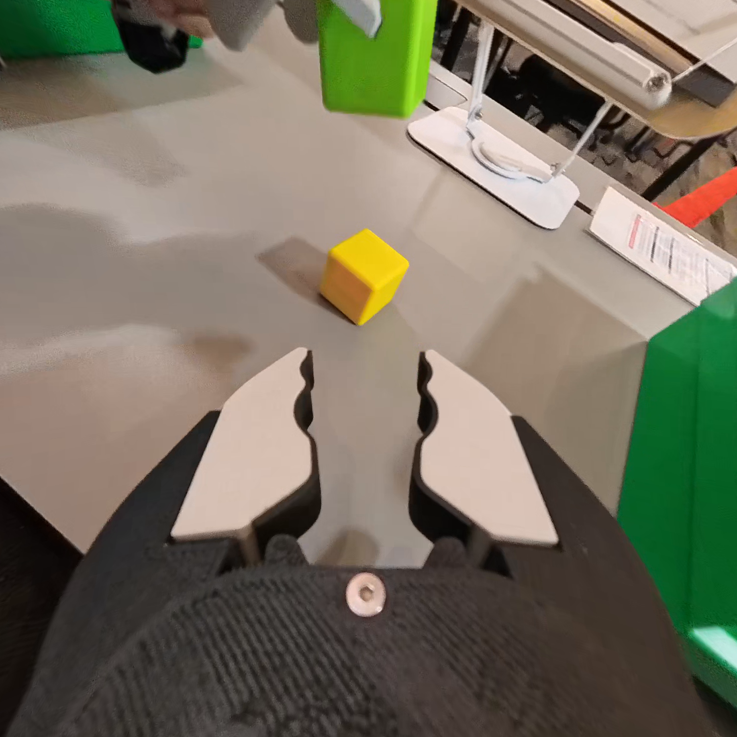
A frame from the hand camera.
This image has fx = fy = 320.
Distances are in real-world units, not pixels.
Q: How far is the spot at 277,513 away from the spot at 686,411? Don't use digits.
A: two hundred eighty millimetres
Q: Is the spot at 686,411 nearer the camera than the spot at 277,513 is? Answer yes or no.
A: no
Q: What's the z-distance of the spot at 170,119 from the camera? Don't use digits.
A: two hundred eighty-nine millimetres
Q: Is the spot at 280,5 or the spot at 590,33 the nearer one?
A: the spot at 590,33
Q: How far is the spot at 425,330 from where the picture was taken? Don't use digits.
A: two hundred fifty-one millimetres
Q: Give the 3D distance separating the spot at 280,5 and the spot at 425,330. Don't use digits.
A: five hundred ninety-eight millimetres
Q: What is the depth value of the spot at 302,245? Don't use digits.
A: two hundred fifty-nine millimetres
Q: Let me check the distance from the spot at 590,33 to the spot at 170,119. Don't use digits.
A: three hundred fifty-six millimetres
